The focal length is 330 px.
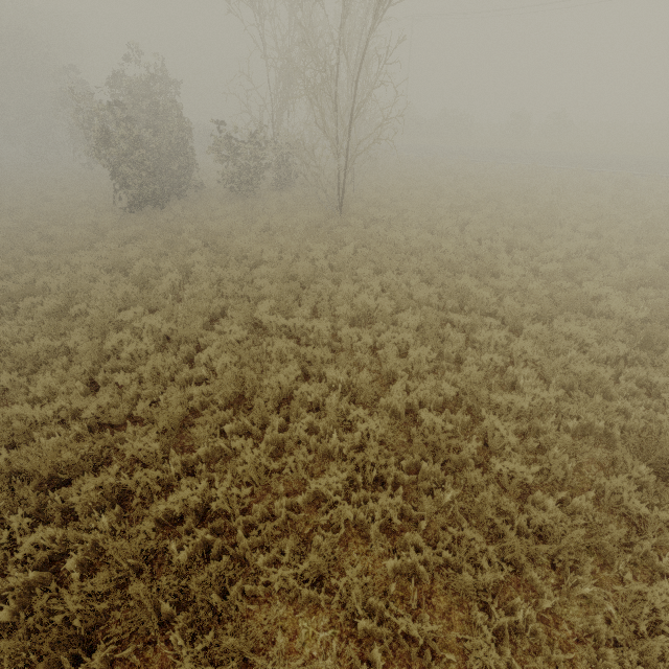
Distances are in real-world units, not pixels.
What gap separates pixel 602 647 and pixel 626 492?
5.85 ft

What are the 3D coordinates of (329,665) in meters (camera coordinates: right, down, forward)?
(-0.05, 3.38, 3.42)

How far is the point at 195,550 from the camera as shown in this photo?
13.9 feet

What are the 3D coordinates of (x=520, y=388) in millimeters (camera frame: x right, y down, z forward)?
(3482, 1010, 6277)

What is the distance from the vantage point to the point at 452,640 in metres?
3.53

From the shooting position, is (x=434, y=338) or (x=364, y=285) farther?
(x=364, y=285)

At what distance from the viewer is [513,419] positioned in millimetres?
5441

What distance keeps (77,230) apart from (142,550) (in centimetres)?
1533

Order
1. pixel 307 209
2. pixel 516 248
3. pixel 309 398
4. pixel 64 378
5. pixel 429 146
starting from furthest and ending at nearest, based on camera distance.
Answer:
pixel 429 146, pixel 307 209, pixel 516 248, pixel 64 378, pixel 309 398

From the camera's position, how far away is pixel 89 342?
25.0ft

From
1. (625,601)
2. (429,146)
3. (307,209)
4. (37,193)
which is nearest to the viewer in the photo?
(625,601)

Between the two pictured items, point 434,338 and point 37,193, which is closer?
point 434,338

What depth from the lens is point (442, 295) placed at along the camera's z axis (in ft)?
30.8

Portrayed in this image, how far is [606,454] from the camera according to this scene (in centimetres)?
504

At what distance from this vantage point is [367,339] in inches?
289

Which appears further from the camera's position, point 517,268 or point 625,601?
point 517,268

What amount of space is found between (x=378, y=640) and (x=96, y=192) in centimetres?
2787

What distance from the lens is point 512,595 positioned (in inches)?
150

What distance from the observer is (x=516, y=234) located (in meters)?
12.5

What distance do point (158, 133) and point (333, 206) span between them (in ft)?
36.0

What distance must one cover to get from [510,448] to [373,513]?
88.5 inches
